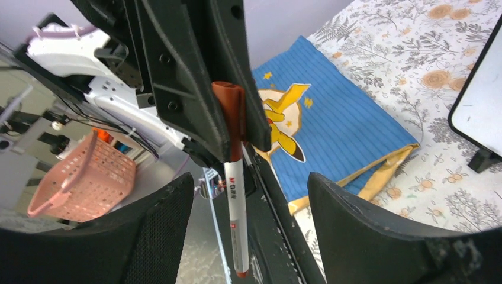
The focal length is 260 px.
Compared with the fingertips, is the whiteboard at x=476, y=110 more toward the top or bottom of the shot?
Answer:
top
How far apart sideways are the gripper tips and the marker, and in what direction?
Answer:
left 0.010 metres
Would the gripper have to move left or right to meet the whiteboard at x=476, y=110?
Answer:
right
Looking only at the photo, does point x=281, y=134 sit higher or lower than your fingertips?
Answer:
higher
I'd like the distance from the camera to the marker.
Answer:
about 0.119 metres
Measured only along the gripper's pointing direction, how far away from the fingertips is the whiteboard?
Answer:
about 0.160 metres
